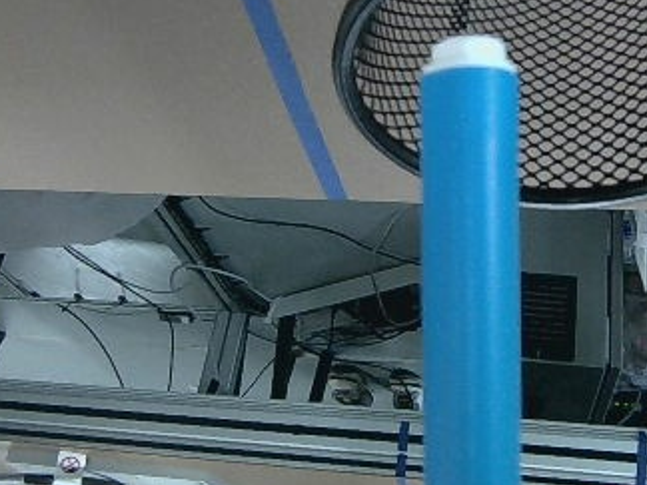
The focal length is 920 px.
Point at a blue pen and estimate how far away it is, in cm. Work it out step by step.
Location: (472, 364)
Edge pixels: (423, 368), (519, 368)
Size in pixels = 519 − 423 = 96 px
Physical size ≈ 1.3 cm
Distance = focal length × physical size ÷ size in pixels = 920 × 1.3 ÷ 96 = 12.5 cm
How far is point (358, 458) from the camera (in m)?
1.064
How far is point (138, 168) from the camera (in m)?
0.446
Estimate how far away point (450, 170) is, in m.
0.122
